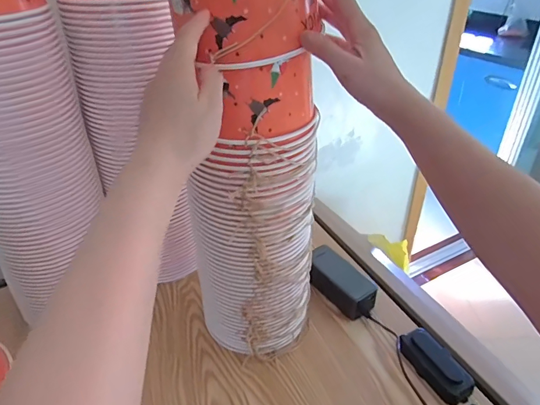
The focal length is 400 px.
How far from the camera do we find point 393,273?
2.431 feet

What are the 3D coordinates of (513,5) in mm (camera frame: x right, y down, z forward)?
(1395, -1130, 2220)

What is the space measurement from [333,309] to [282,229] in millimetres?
249

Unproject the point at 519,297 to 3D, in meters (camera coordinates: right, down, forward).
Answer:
(0.198, 0.075, 0.320)

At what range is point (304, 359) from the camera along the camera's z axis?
592 mm

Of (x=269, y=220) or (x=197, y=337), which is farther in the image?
(x=197, y=337)

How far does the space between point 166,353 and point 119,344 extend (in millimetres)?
413

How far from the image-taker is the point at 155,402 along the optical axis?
54.7 centimetres

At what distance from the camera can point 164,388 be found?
0.560 m

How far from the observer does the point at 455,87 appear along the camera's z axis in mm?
2125

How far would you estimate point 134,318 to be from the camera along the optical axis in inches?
9.32

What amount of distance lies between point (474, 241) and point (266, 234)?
0.216m

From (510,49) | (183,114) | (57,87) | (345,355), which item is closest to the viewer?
(183,114)

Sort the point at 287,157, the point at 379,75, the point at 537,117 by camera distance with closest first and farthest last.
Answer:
the point at 379,75, the point at 287,157, the point at 537,117

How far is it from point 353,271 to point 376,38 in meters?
0.415

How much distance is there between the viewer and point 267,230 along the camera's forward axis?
460mm

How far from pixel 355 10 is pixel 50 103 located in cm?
40.3

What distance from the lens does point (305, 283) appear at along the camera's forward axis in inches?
23.12

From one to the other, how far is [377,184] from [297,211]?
0.730 meters

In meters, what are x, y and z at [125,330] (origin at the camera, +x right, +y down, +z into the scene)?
(-0.082, 0.072, 0.230)

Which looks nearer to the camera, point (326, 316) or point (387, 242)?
point (326, 316)

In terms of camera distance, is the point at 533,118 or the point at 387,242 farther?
the point at 533,118

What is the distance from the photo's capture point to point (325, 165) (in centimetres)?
119.8
